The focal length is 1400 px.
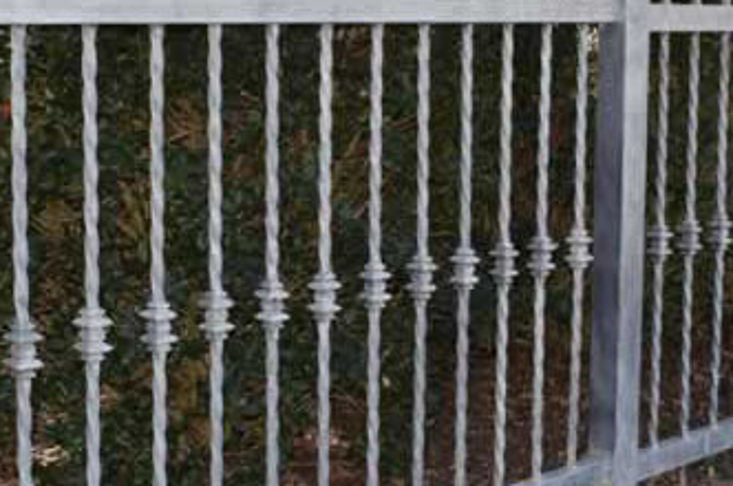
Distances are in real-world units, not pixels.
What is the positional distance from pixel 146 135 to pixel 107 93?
5.0 inches

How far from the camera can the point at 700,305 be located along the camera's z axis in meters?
4.94

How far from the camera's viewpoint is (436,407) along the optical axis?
421 cm

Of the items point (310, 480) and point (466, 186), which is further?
point (310, 480)

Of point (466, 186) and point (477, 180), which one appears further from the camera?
point (477, 180)

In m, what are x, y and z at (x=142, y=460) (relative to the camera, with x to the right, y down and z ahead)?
(-0.50, 0.49, 3.23)

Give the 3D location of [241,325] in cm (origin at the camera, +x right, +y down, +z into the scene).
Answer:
(-29, 19, 334)

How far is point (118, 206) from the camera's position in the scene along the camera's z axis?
10.6 feet

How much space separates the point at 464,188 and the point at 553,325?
1491 mm

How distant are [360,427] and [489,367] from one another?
2.99 ft

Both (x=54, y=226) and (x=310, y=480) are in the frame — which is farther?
(x=310, y=480)

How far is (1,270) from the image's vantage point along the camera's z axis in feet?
10.5

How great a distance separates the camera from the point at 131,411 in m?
3.24

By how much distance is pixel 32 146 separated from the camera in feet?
10.2

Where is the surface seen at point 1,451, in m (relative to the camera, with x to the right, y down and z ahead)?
(-0.91, 0.52, 3.57)

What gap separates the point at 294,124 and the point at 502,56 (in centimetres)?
58

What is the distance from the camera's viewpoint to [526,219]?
429 centimetres

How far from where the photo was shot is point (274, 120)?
9.04ft

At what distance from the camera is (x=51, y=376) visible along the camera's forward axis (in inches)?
125

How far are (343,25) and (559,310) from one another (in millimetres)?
1488

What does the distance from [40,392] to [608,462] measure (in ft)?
4.79
